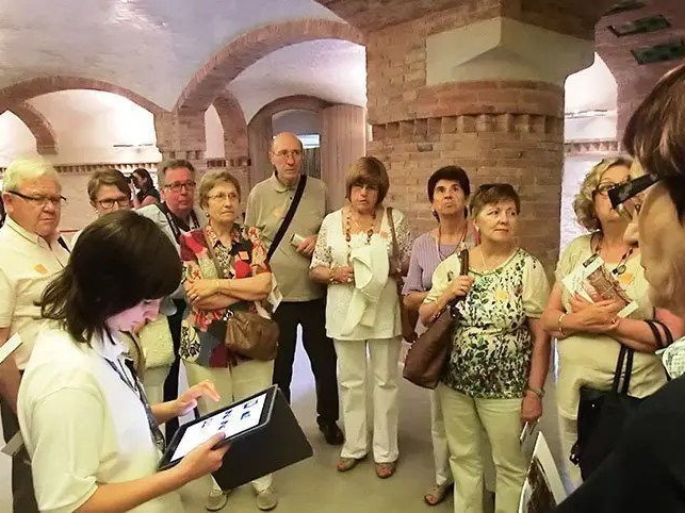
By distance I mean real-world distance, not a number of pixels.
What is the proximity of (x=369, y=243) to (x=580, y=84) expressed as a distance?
659 centimetres

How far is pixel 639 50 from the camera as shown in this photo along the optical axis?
6.63 meters

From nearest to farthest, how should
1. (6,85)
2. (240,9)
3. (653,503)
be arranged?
(653,503) → (240,9) → (6,85)

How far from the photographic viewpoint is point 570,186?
8507mm

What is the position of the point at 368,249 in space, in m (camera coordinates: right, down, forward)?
(0.13, -0.04, 2.92)

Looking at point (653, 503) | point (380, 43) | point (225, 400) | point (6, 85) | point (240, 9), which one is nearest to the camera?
point (653, 503)

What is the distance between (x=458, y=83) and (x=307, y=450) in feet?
11.2

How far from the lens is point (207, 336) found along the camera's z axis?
271cm

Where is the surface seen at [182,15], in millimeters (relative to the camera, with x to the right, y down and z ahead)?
(-1953, -2951, 6890)

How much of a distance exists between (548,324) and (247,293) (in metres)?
1.37

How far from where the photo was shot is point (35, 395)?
1.26 metres

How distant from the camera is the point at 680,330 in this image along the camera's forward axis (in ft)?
6.52

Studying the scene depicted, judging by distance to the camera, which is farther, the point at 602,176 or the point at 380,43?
the point at 380,43

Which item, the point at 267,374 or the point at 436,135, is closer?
the point at 267,374

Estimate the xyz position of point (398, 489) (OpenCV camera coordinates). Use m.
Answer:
(0.31, 1.26, 3.03)

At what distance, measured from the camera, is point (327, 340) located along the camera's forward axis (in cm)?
356

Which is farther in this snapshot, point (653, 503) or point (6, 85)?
point (6, 85)

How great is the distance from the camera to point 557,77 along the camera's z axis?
14.5ft

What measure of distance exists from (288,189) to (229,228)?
771mm

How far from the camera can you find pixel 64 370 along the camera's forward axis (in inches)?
50.2

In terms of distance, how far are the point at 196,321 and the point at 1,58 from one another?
28.2ft

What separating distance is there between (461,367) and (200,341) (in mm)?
1243

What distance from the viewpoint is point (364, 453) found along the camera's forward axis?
130 inches
